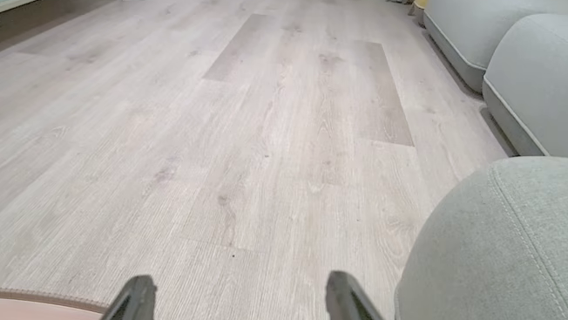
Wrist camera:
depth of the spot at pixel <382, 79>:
194 centimetres.
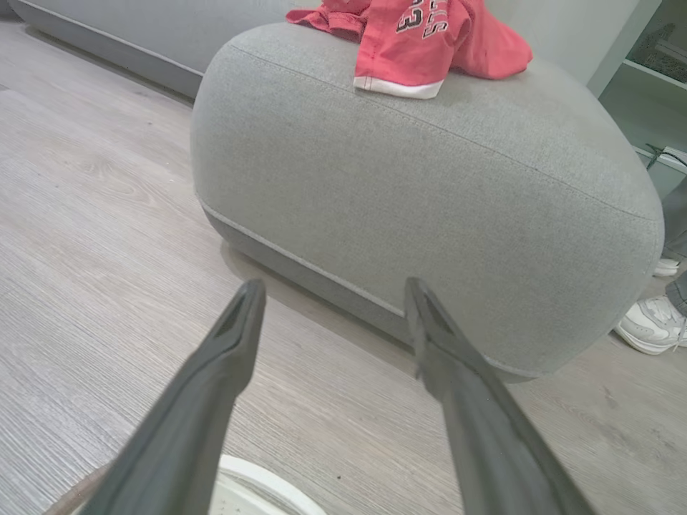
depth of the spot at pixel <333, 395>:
49 centimetres.
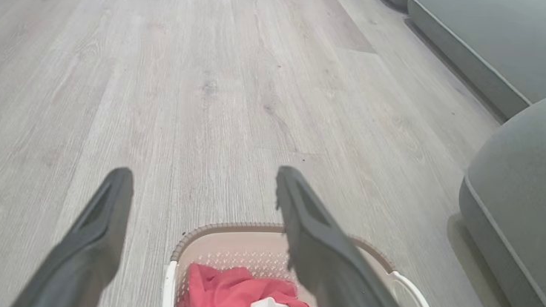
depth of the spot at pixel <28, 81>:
80 centimetres.
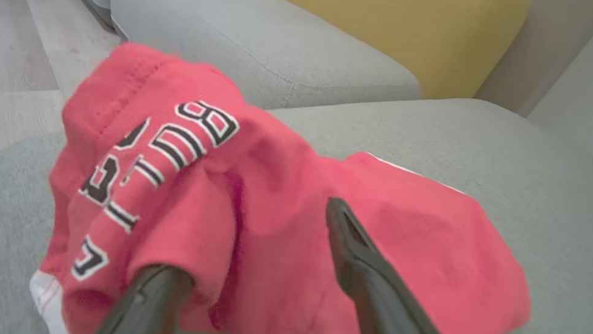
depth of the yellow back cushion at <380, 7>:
105 centimetres.
